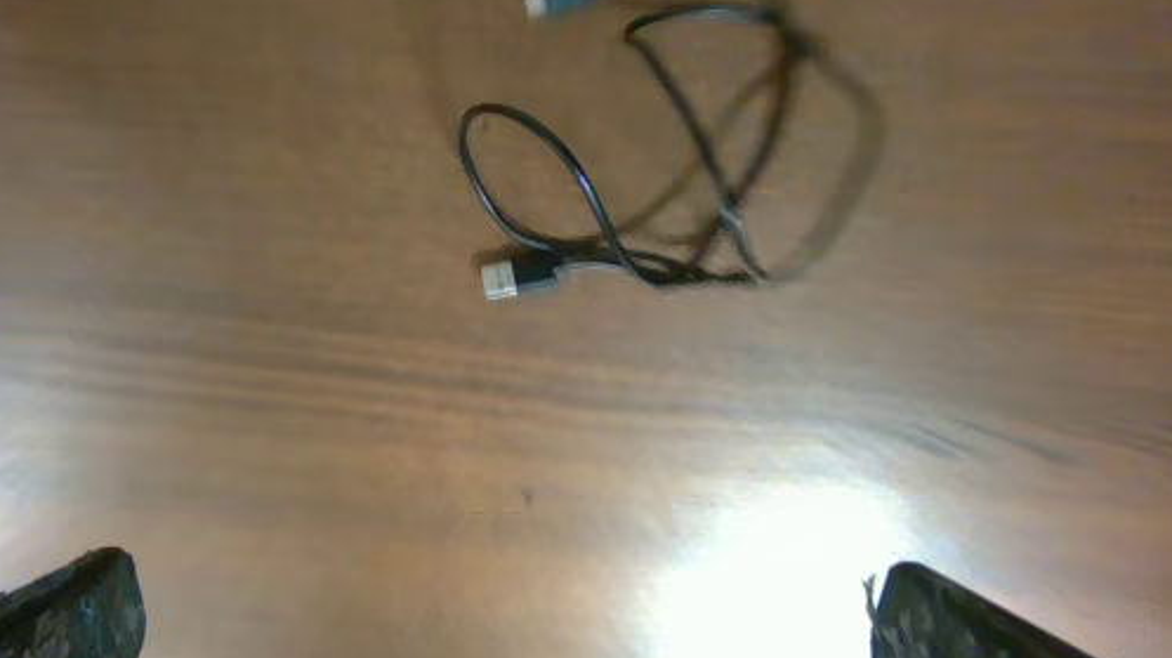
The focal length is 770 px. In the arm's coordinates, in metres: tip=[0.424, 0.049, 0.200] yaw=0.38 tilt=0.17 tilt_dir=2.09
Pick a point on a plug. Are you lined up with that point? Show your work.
Plug: pixel (517, 277)
Going straight down, the gripper lands at: (530, 262)
Gap right in the image ≈ -0.005 m
Gap up in the image ≈ -0.005 m
Image right, in the arm's axes = (cos(yaw), sin(yaw)) = (cos(0.38), sin(0.38)) = (0.929, 0.371)
Image up, in the arm's axes = (-sin(yaw), cos(yaw)) = (-0.371, 0.929)
Move = gap right × image right + gap up × image up = -0.005 × (0.929, 0.371) + (-0.005) × (-0.371, 0.929) = (-0.003, -0.007) m
Target = tip + move = (0.424, 0.049) + (-0.003, -0.007) = (0.421, 0.042) m
Distance to move = √((-0.003)² + (-0.007)²) = 0.008 m
Lined up (within 0.02 m)? 0.008 < 0.02, so yes
